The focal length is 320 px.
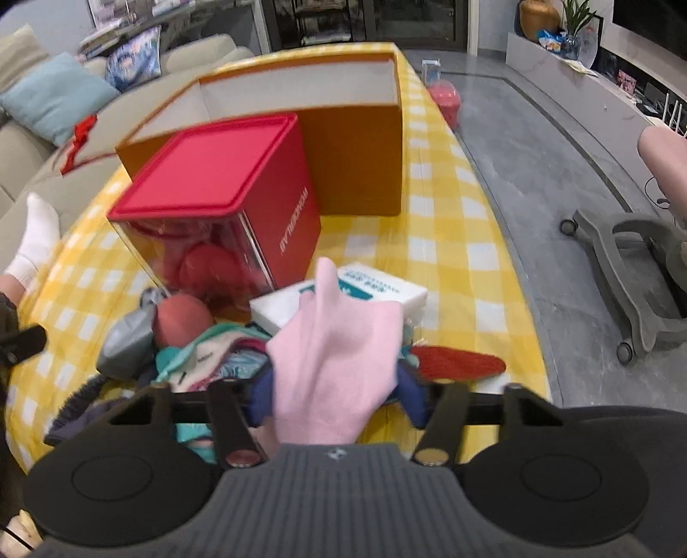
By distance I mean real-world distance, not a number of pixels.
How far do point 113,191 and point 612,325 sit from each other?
112.3 cm

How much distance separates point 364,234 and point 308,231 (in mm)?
55

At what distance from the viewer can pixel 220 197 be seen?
167 mm

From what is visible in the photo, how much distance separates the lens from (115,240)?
34.6 centimetres

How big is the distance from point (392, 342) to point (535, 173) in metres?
1.153

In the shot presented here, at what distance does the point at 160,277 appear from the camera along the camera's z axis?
23.4cm

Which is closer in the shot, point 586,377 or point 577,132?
point 586,377

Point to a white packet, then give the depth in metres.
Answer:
(378,291), 0.211 metres

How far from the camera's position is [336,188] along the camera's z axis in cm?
28.2

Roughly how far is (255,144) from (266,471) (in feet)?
0.669

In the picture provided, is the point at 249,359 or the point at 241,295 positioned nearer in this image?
the point at 249,359

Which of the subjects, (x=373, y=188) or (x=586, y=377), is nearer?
(x=373, y=188)

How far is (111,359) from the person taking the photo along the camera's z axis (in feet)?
0.598

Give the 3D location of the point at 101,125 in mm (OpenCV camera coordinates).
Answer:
(-734, -510, 701)

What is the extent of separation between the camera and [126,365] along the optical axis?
0.620 ft

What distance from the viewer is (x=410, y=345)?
213 millimetres

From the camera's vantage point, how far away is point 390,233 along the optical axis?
289 millimetres

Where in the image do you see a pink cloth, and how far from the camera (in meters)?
(339,356), 0.139 meters

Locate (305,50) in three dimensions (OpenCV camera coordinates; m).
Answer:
(-0.102, -0.756, 0.806)
